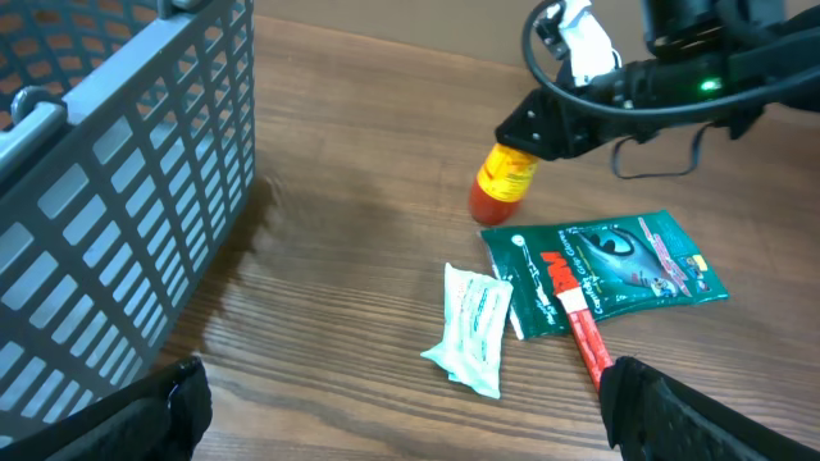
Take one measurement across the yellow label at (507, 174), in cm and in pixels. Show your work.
Actual size ≈ 5.5 cm
Edge pixels: (483, 165), (529, 183)
Apparent size = √((529 − 483)² + (183 − 165)²) = 49 px
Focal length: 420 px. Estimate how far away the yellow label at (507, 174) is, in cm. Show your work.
Depth = focal length × actual size ÷ apparent size = 420 × 5.5 ÷ 49 = 47.1 cm
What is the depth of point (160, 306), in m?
0.329
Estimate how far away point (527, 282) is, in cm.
46.6
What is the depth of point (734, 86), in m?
0.260
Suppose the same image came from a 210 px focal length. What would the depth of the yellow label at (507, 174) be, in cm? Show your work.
Depth = focal length × actual size ÷ apparent size = 210 × 5.5 ÷ 49 = 23.6 cm
